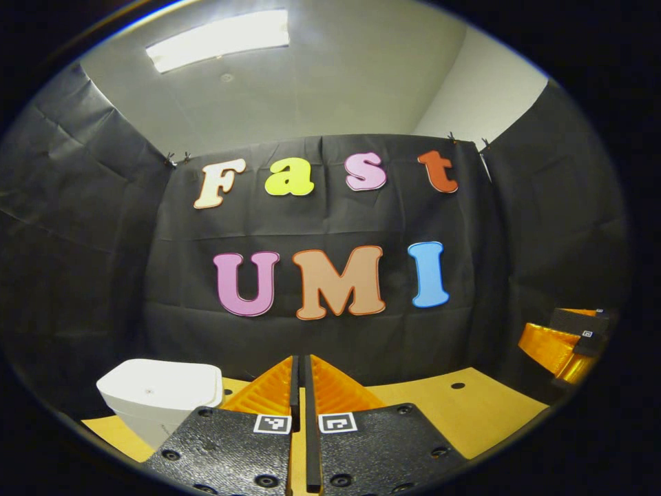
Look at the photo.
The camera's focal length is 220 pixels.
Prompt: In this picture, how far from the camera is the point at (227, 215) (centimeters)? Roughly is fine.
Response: Around 91 cm.

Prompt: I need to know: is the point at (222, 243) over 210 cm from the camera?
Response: No.

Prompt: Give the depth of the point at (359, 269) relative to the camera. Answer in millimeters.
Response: Around 821 mm.

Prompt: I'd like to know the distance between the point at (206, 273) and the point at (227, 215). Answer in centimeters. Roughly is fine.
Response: Around 32 cm.

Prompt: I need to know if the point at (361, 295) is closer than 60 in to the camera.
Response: Yes.

